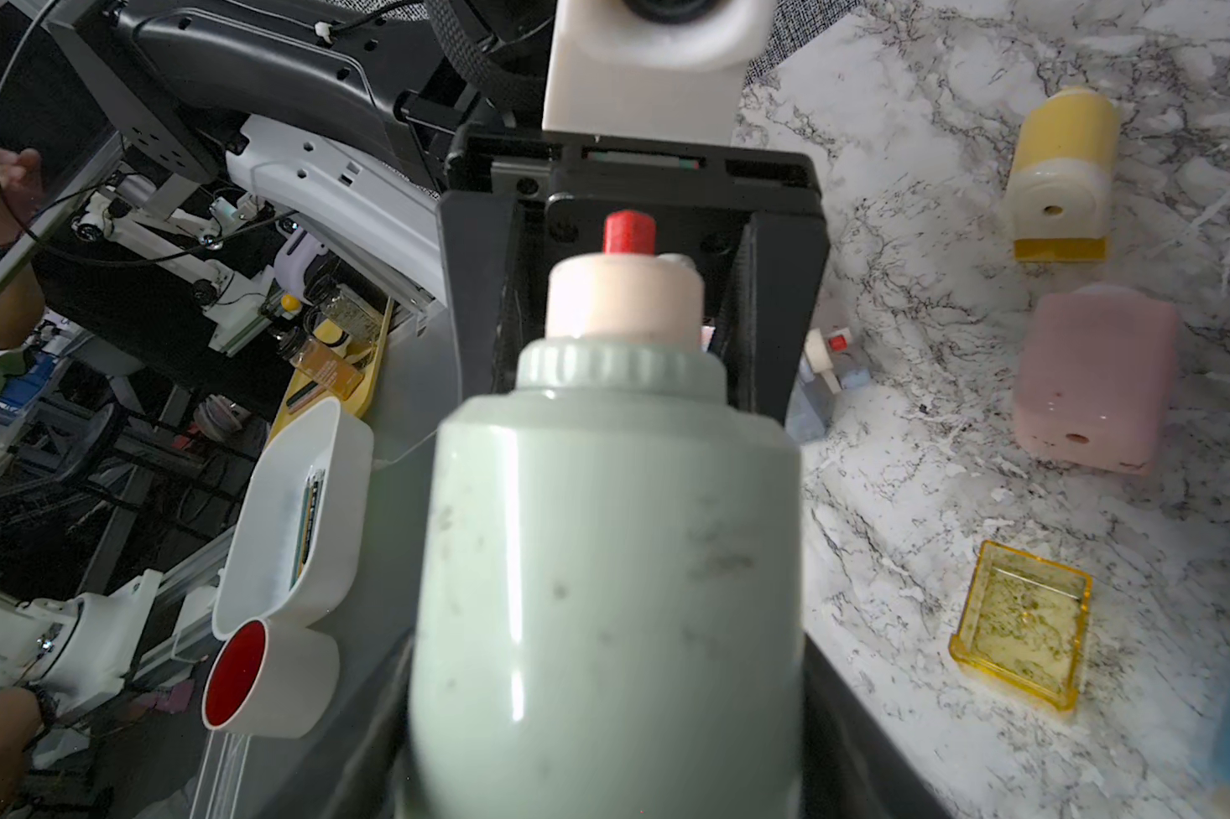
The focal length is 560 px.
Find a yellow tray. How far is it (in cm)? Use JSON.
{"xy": [1022, 636], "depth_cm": 28.7}
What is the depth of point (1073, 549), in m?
0.29
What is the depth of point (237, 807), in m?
0.54
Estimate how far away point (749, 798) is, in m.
0.07
